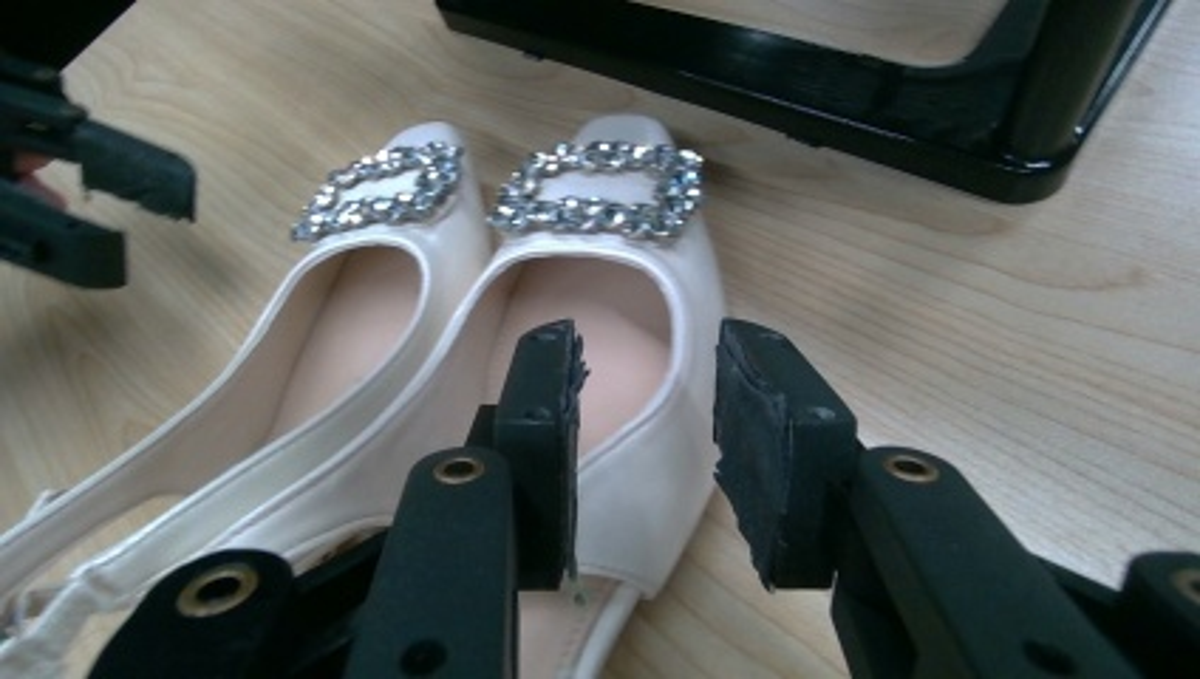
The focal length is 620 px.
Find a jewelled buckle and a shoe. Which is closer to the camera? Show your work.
Jewelled buckle: at (643, 219), depth ≈ 15.9 cm
Shoe: at (363, 304), depth ≈ 20.4 cm
Compare the depths: 15.9 < 20.4
Answer: jewelled buckle
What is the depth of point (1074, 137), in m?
0.16
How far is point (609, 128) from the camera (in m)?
0.23
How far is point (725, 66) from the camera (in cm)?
21.4
